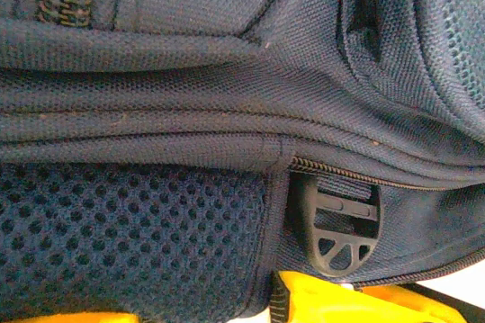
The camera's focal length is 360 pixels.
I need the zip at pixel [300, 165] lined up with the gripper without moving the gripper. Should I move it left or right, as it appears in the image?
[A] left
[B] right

[A] left

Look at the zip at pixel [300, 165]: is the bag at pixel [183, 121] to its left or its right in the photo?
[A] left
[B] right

[A] left

